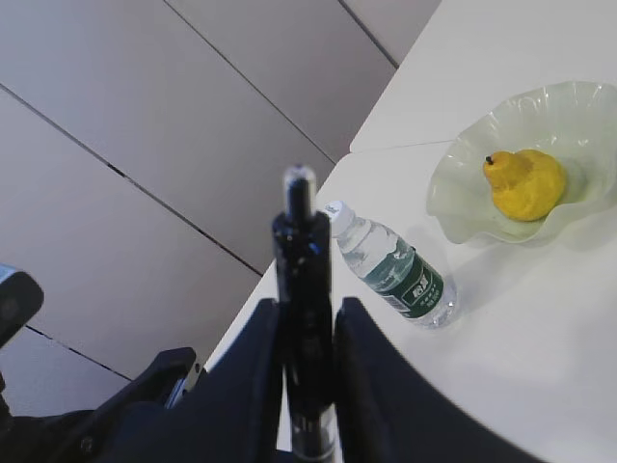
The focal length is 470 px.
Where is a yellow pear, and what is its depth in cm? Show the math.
Pixel: (526, 183)
Opposite edges: (524, 149), (524, 221)
Size in the image = 221 - 149 = 72 px
Actual size ~ 7.3 cm
Distance from the camera = focal length * actual size / size in the image = 470 * 7.3 / 72 = 47.7 cm
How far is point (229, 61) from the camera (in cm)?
114.3
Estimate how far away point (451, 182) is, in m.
0.580
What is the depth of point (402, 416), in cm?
7.0
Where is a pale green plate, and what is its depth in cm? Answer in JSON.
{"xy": [453, 198], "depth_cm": 56.8}
